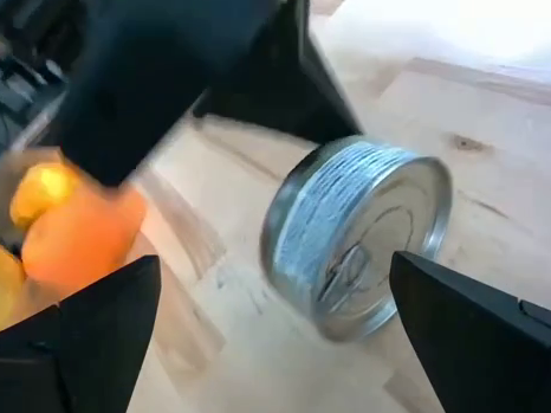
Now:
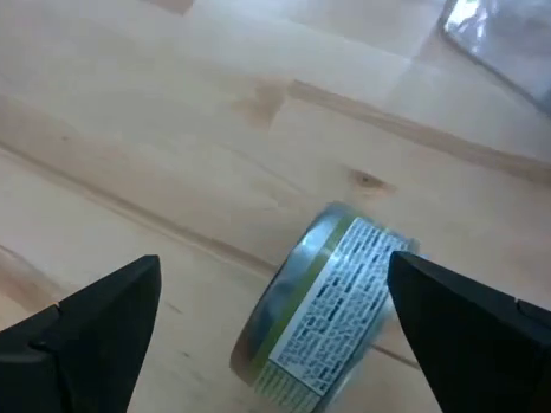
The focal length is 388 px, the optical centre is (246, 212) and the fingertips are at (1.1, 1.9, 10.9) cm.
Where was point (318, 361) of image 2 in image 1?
[302, 260]
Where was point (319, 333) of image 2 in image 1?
[301, 234]
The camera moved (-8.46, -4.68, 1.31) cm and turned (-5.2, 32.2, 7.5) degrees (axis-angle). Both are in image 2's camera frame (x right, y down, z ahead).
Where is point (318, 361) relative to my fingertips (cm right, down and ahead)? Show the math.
Match in image 1: (302, 260)
Lens distortion: small
Without the rotation = (302, 260) rotated by (5.2, -32.2, -7.5) degrees = (78, 233)
Parallax in x = 78 - 318 = -240 px
Pixels from centre = 78 - 246 = -168 px
Depth = (focal length * move right - pixels from centre * move ahead) / parallax = (388 * (-8.46) - (-168) * 1.31) / (-240) = (-3282.48 - (-220.08)) / (-240) = -3062.4 / (-240) = 12.8 cm
Right of the camera = (x - centre x) * depth / focal length = (318 - 246) * 12.8 / 388 = 2.4 cm
Down from the camera = (y - centre y) * depth / focal length = (361 - 212) * 12.8 / 388 = 4.9 cm
Offset = (right, down, depth) - fingertips = (2.4, 4.9, 12.8) - (1.1, 1.9, 10.9) = (1.3, 3.0, 1.9) cm
Between the fingers? no
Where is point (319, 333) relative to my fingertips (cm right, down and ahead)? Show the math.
Match in image 1: (301, 234)
Lens distortion: small
Without the rotation = (301, 234) rotated by (5.2, -32.2, -7.5) degrees = (73, 206)
Parallax in x = 73 - 319 = -246 px
Pixels from centre = 73 - 246 = -173 px
Depth = (focal length * move right - pixels from centre * move ahead) / parallax = (388 * (-8.46) - (-173) * 1.31) / (-246) = (-3282.48 - (-226.63)) / (-246) = -3055.85 / (-246) = 12.4 cm
Right of the camera = (x - centre x) * depth / focal length = (319 - 246) * 12.4 / 388 = 2.3 cm
Down from the camera = (y - centre y) * depth / focal length = (333 - 212) * 12.4 / 388 = 3.9 cm
Offset = (right, down, depth) - fingertips = (2.3, 3.9, 12.4) - (1.1, 1.9, 10.9) = (1.2, 2.0, 1.5) cm
Between the fingers? no
